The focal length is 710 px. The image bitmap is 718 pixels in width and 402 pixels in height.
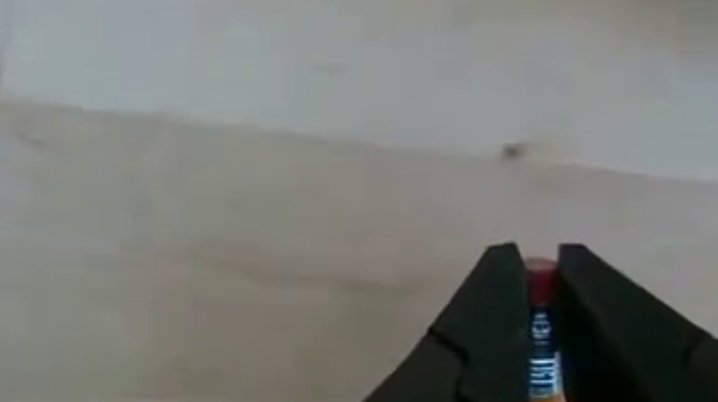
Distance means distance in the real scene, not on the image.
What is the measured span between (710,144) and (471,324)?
0.335ft

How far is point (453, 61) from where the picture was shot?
0.14m

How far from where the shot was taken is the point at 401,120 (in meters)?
0.14

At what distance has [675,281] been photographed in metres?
0.15

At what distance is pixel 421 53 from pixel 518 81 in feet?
0.07

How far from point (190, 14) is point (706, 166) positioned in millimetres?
113

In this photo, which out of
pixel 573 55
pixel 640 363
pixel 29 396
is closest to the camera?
pixel 640 363

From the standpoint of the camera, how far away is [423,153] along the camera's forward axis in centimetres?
13.7

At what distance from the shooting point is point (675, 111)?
0.15m

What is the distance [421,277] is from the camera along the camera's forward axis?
0.443ft

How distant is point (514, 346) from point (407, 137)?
0.232ft

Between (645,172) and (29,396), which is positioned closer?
(29,396)

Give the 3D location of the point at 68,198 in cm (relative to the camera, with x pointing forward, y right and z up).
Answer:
(12.4, -4.7, 0.1)

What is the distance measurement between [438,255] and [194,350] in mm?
46

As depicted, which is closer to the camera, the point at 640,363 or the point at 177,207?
the point at 640,363

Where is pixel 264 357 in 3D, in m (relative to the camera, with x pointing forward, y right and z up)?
(0.129, -0.016, -0.027)

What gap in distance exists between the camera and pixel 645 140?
14.7 cm

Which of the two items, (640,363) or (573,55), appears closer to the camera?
(640,363)

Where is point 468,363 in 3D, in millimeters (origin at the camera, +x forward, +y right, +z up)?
(68, 11, -16)

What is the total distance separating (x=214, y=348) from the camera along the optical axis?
127mm

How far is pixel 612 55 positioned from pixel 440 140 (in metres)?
0.04

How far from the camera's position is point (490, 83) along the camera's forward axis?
0.460 feet

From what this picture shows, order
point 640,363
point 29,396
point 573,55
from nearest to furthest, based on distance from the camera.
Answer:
point 640,363
point 29,396
point 573,55
